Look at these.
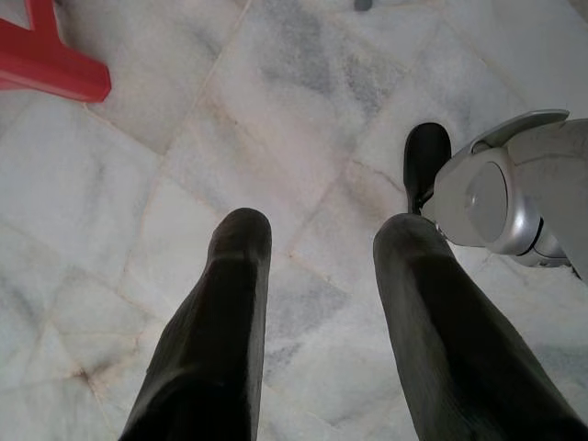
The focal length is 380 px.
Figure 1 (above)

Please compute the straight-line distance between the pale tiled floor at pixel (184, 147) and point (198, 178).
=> 2.3 in
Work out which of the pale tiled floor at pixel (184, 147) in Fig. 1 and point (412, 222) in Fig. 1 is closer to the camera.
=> Point (412, 222) in Fig. 1
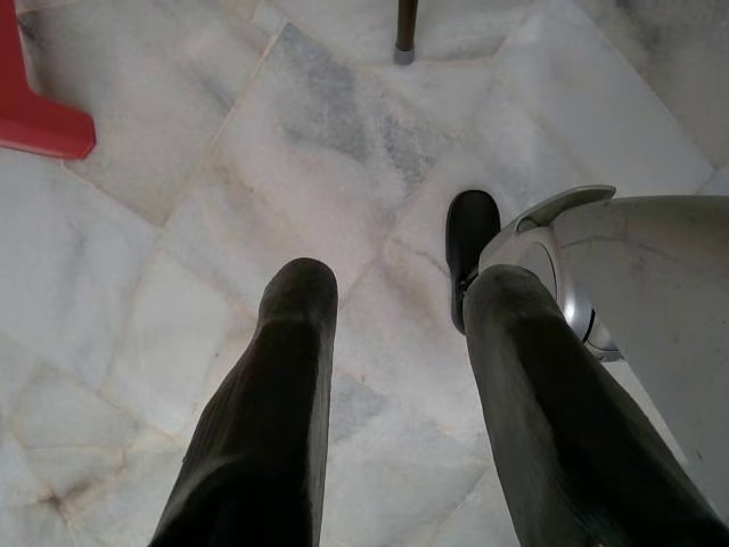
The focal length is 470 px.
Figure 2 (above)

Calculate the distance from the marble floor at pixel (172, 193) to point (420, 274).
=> 14.3 in
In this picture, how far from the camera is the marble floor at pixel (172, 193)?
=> 25.4 in
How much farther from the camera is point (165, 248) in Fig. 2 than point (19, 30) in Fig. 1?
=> 6.9 in
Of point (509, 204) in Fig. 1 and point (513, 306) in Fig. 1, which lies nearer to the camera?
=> Point (509, 204) in Fig. 1
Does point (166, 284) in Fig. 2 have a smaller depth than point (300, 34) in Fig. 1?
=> No
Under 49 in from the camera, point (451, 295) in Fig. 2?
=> Yes
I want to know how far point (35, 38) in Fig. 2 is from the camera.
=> 24.5 in
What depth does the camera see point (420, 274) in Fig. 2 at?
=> 25.0 in
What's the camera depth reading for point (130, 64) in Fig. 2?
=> 24.0 in
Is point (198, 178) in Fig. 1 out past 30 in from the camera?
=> No
